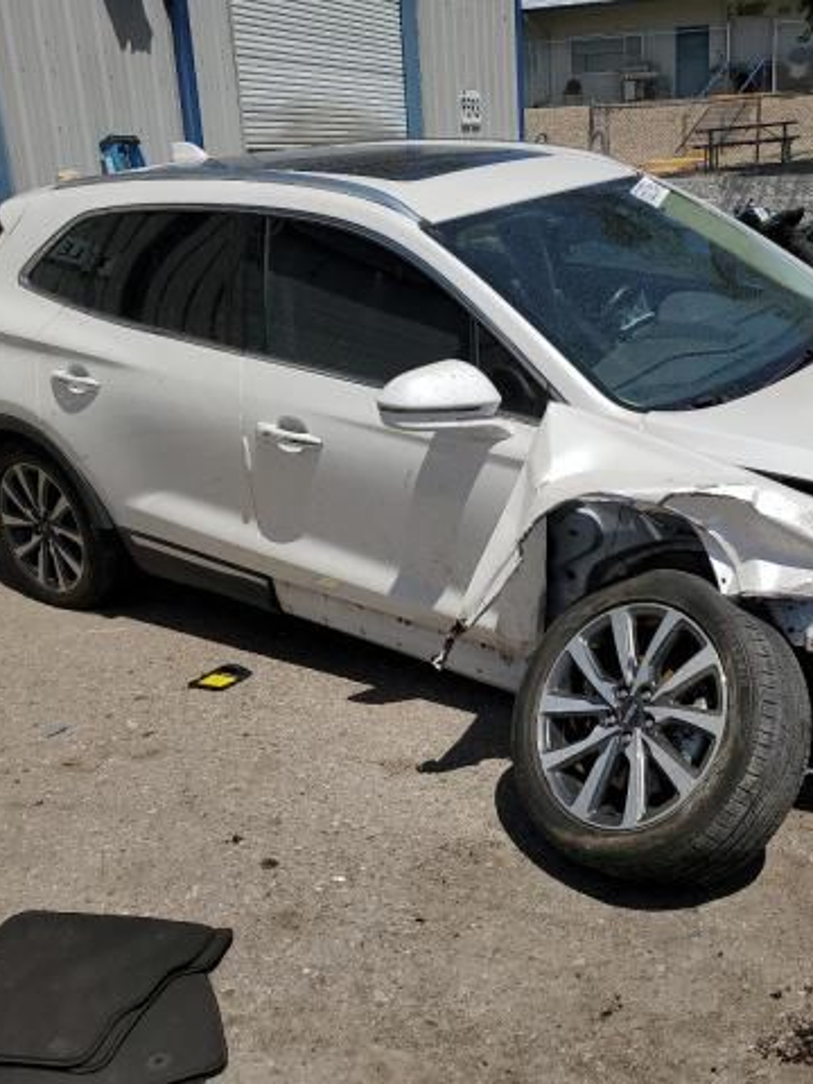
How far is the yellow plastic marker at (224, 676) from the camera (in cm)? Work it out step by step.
Edge pixels: (192, 689), (245, 666)
Actual size across the view ≈ 20.6 cm
Size in the image = √((245 - 192)² + (689 - 666)²) = 58 px
Focal length ≈ 1250 px
Distance from the camera = focal length · actual size / size in the image = 1250 · 20.6 / 58 = 444.0 cm
